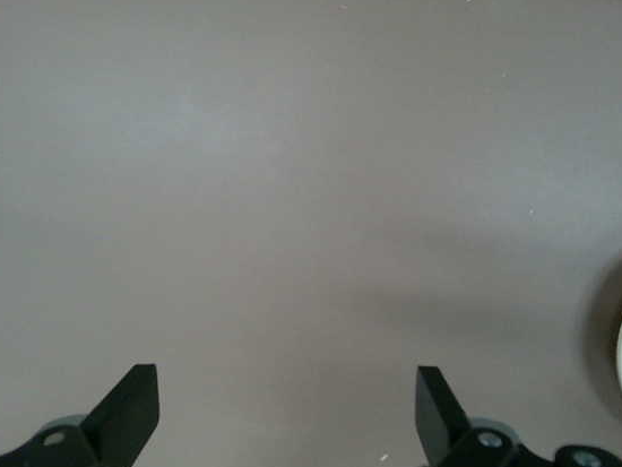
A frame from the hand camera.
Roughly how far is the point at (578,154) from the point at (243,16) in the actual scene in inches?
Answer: 18.2 inches
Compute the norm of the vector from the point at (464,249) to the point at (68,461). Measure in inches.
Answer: 21.4 inches
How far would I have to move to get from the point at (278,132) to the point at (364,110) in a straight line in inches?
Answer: 4.5 inches
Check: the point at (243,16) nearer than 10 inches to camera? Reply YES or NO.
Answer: NO
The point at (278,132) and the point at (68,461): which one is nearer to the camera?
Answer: the point at (68,461)
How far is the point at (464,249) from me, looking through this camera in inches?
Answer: 22.7 inches
